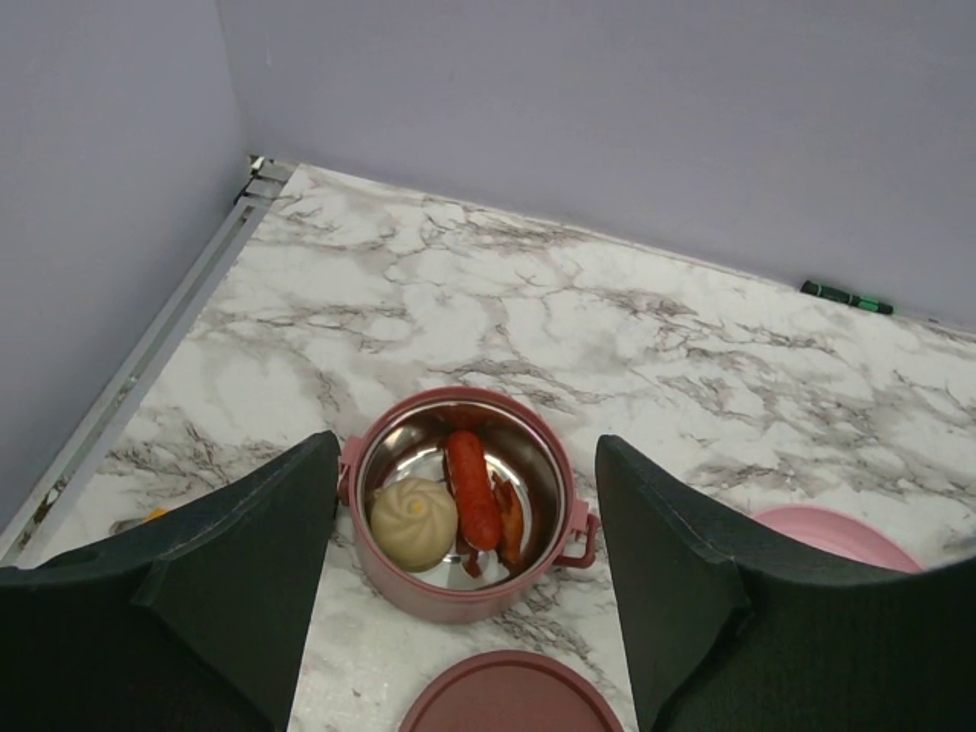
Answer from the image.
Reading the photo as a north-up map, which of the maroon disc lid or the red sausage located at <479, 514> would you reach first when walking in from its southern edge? The maroon disc lid
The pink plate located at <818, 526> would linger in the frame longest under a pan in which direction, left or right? Right
